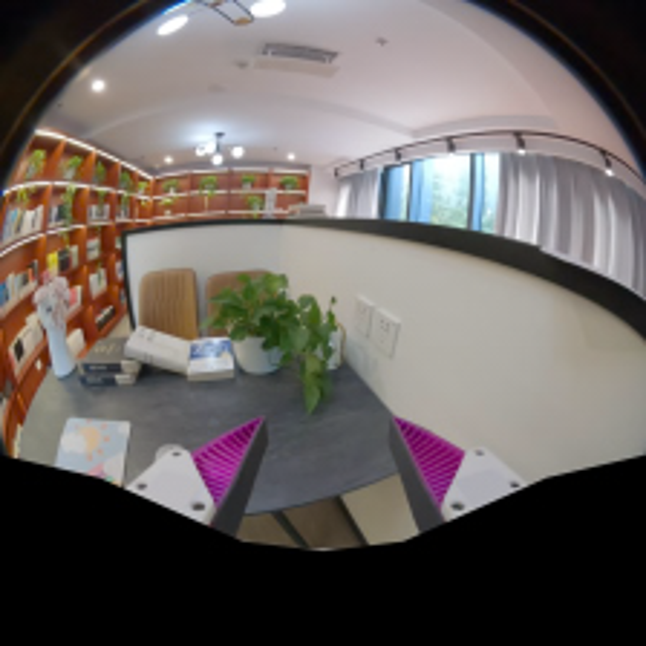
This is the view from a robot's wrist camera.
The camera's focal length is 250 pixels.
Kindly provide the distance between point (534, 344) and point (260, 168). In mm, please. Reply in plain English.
The distance of point (534, 344) from point (260, 168) is about 4952 millimetres.
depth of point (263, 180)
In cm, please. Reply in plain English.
Seen from the camera, point (263, 180) lies at a depth of 416.8 centimetres.
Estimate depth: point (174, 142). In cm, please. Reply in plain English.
Along the camera's viewing axis, point (174, 142) is 221.8 centimetres out.
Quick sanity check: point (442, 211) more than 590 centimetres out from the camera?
No
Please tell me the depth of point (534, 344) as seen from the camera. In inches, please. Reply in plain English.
Point (534, 344) appears at a camera distance of 9.3 inches.
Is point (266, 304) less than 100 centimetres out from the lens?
Yes
